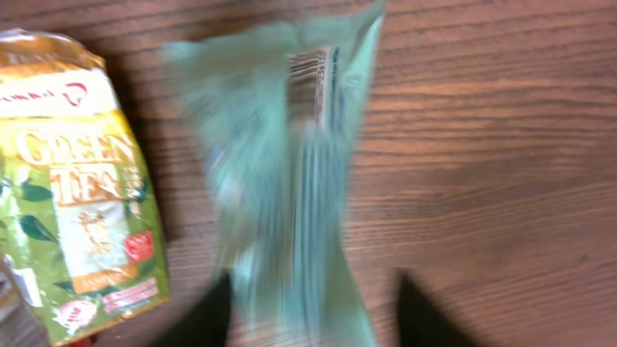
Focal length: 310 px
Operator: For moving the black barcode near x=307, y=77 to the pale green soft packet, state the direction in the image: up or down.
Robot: down
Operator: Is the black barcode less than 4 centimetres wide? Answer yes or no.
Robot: yes
